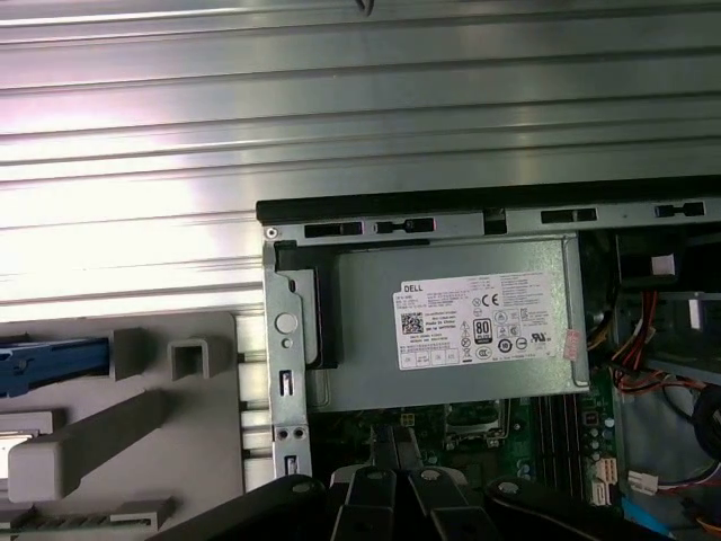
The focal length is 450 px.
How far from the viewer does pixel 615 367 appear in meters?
0.32

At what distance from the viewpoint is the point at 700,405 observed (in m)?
0.32

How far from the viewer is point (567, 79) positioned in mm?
387

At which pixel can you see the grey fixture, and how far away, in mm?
(169, 407), 363 mm

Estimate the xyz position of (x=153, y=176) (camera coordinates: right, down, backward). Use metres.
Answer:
(-0.176, -0.085, -0.376)

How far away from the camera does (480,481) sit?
0.35 meters

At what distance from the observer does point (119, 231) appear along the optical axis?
374mm

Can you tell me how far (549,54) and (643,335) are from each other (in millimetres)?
250

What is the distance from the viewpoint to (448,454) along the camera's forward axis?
349 mm

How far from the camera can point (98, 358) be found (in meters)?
0.32

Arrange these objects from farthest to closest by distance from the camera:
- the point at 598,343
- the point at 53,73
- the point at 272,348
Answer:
the point at 53,73 > the point at 598,343 > the point at 272,348

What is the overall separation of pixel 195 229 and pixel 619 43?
40.4cm

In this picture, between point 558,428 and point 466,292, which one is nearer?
point 466,292

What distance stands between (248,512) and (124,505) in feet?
1.09

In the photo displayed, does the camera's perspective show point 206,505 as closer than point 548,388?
No

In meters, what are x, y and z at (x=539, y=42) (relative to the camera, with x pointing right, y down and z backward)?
(0.157, -0.206, -0.388)

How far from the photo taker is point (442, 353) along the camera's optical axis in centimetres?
21.6

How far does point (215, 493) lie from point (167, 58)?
0.37 meters
